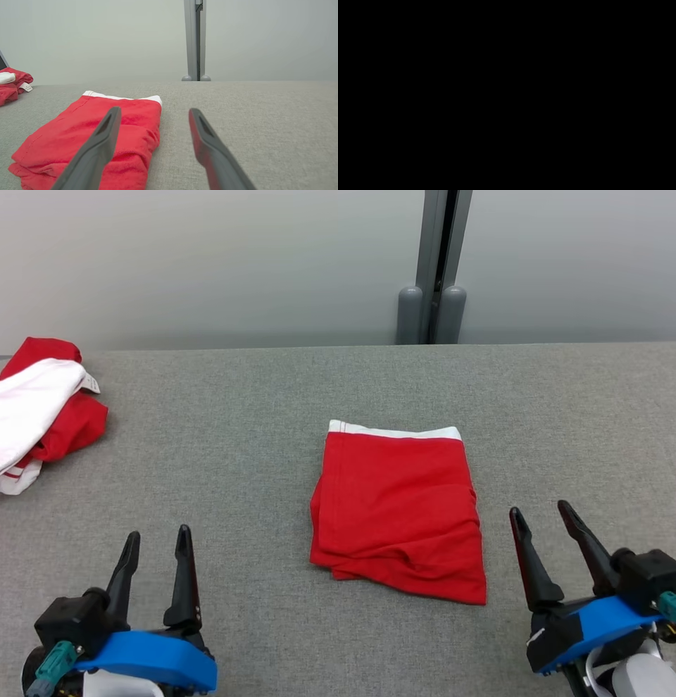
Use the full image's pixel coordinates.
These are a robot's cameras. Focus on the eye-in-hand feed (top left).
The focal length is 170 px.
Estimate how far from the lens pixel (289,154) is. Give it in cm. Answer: Close to 19.4 cm.
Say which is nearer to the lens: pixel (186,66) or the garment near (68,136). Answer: The garment near (68,136), by the look of it.
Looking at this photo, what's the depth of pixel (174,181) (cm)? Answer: It's about 17.7 cm away.
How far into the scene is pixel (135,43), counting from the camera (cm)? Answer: The depth is 66.7 cm.
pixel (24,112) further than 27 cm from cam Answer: Yep.
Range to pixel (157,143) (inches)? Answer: The camera is 8.0 in from pixel (157,143).
